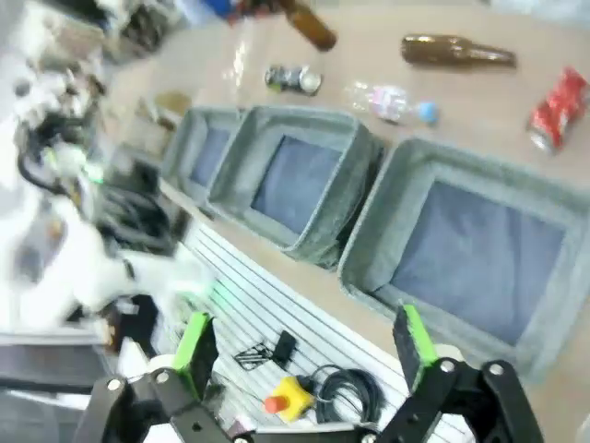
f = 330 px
distance camera the red can at pixel (558, 110)
I need it in inches. 12.4 in
distance camera pixel (79, 381)
I need it in inches. 107.2 in
distance camera pixel (299, 135)
I need it in inches. 25.1 in
distance camera pixel (424, 385)
I need it in inches. 3.3 in
distance camera pixel (365, 77)
I need it in inches. 22.8 in
distance camera pixel (314, 32)
I need it in inches. 24.0 in
So how much further back is pixel (158, 201) than pixel (355, 389), then? I need it in inches. 77.7 in
